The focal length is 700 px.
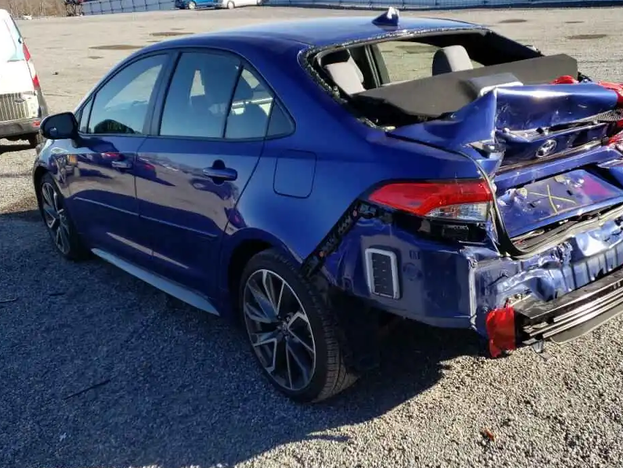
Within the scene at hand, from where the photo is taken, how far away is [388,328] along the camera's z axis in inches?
121

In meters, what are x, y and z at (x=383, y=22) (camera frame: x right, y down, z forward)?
(0.40, -1.17, 3.88)

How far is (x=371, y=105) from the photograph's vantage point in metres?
3.03

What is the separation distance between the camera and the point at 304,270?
3030mm

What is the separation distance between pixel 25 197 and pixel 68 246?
2.57 metres

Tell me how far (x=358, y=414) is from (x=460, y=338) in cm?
83

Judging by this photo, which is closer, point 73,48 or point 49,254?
point 49,254

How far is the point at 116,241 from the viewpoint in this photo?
4.73 metres

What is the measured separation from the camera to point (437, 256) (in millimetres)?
2609

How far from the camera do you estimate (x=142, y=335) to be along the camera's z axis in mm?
4259

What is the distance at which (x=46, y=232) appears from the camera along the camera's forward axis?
647 cm

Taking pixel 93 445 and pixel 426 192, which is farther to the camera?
pixel 93 445

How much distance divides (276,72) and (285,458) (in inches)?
69.7

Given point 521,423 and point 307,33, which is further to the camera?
point 307,33

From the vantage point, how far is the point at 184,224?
12.5 ft

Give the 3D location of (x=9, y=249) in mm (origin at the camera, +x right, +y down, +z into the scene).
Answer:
(-2571, 133, 6077)

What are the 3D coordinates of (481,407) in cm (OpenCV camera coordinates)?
(79, 81, 319)

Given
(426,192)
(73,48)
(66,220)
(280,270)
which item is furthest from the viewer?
(73,48)

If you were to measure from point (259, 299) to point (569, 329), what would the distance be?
1473 millimetres

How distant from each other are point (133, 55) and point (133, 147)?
0.69m

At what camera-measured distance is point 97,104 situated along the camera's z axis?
4.86m

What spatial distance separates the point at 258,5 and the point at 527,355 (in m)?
50.6

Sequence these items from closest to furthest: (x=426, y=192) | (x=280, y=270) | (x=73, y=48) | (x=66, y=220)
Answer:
(x=426, y=192) → (x=280, y=270) → (x=66, y=220) → (x=73, y=48)
